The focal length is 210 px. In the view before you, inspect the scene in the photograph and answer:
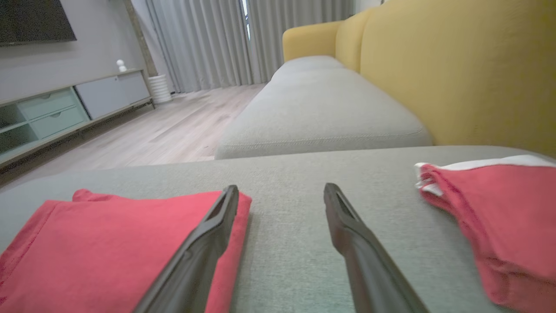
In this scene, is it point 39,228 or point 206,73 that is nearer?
point 39,228

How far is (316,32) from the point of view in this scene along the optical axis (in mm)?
2312

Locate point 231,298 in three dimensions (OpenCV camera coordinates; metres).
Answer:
(-0.035, 0.094, 0.159)

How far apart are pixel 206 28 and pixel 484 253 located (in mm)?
3949

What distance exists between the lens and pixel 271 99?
78.3 centimetres

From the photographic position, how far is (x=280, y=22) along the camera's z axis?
9.894ft

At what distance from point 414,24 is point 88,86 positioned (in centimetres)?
250.7

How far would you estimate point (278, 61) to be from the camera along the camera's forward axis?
10.736 feet

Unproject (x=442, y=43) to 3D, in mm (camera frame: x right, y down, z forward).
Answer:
(385, -304, 483)

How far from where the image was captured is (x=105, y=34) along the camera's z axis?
2416 mm

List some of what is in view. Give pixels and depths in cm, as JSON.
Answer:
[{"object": "low cabinet", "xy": [65, 113], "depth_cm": 171.3}]

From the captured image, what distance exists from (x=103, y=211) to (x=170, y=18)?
4.04 m

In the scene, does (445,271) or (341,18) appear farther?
(341,18)

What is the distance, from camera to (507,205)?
0.529ft

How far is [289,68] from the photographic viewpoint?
5.737ft

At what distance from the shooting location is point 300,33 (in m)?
2.37

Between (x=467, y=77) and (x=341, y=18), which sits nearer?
(x=467, y=77)

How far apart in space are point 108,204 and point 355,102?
63.2 cm
